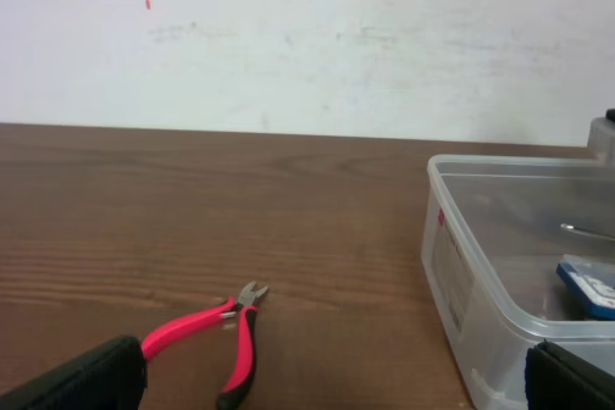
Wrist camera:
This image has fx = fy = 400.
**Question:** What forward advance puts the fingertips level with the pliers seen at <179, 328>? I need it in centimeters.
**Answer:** 14.8 centimetres

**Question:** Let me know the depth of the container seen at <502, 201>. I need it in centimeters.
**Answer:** 35.3 centimetres

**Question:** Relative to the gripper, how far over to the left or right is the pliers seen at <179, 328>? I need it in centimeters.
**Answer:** 11.3 centimetres to the left

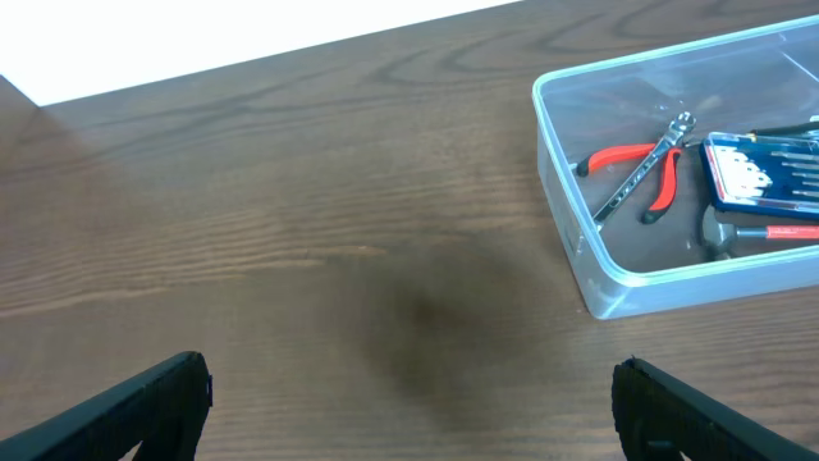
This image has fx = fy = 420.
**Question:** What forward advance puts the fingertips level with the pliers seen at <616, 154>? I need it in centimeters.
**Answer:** 30.4 centimetres

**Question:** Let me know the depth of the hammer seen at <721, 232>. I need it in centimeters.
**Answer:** 32.5 centimetres

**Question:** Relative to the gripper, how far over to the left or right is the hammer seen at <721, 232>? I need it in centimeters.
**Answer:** 24.3 centimetres to the right

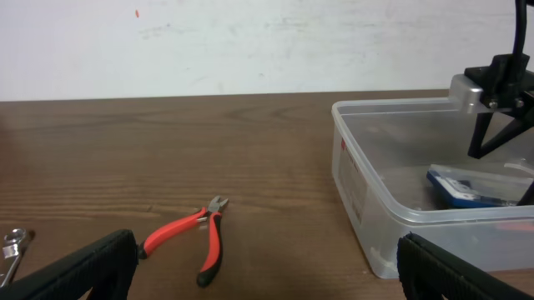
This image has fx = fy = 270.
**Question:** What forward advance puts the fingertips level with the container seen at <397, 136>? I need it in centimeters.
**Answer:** 26.0 centimetres

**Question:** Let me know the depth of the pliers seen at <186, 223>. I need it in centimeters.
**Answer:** 29.3 centimetres

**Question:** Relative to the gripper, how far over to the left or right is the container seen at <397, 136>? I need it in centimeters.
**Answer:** 17.0 centimetres to the right

